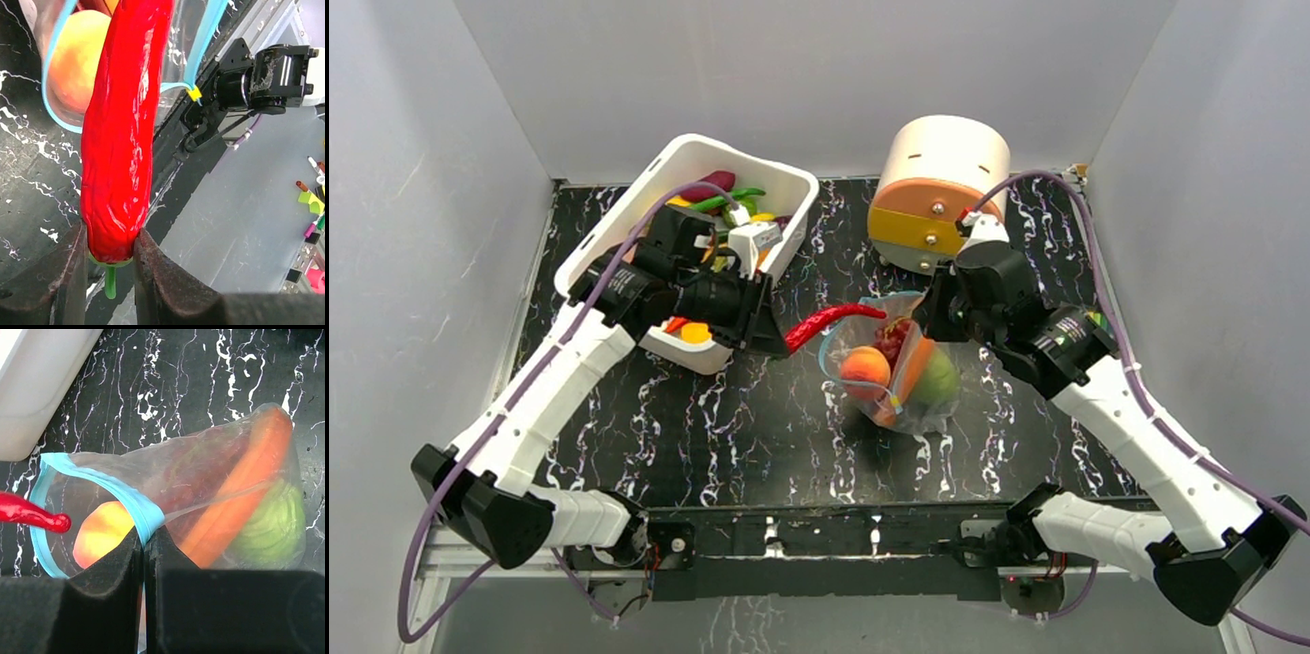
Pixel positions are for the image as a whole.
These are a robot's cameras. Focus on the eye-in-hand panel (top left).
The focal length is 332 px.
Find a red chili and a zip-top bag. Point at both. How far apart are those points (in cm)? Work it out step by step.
Red chili: at (122, 138), depth ~ 12.5 cm
Zip-top bag: at (183, 39), depth ~ 49.3 cm
Offset in the image plane ~ 22.6 cm
Depth offset = 49.3 - 12.5 = 36.8 cm
Straight-line distance = sqrt(offset in the image plane**2 + depth offset**2) = sqrt(22.6**2 + 36.8**2) = 43.2 cm
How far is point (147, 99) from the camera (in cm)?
12.6
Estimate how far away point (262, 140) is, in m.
0.640
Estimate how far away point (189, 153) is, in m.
0.529
